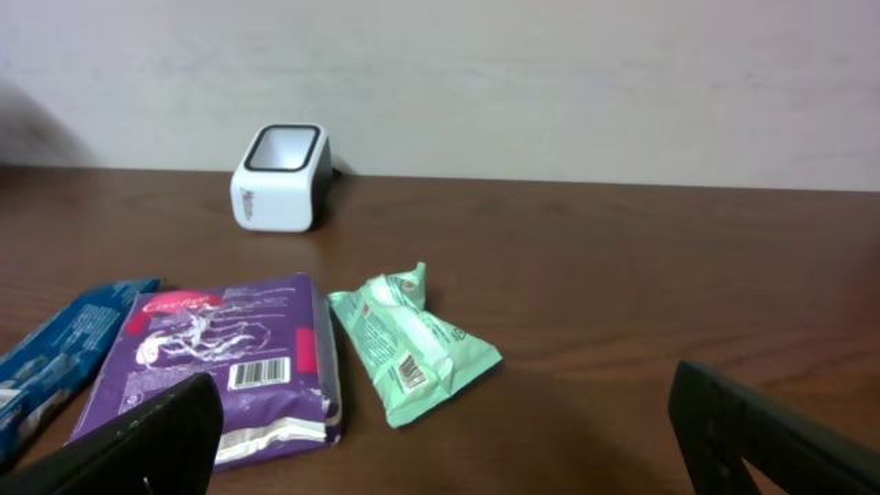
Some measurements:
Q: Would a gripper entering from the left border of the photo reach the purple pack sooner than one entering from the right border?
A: yes
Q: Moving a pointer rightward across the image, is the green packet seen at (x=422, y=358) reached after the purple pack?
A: yes
